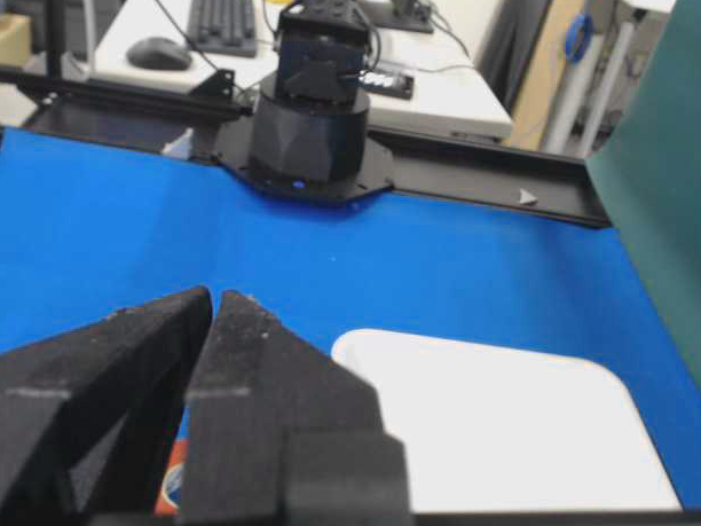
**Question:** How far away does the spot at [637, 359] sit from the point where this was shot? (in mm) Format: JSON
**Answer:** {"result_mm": 591}

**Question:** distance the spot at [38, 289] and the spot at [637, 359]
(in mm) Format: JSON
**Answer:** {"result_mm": 461}

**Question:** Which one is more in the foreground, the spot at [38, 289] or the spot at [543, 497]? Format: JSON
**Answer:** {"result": "spot at [543, 497]"}

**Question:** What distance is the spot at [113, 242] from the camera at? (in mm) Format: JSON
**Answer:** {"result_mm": 608}

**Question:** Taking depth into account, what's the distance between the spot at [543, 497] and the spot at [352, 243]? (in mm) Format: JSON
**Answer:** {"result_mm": 290}

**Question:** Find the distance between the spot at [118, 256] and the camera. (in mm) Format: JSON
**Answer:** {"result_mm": 594}

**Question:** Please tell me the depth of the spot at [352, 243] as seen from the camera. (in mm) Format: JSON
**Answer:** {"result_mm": 661}

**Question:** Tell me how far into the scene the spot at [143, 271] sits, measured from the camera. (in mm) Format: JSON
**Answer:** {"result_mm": 581}

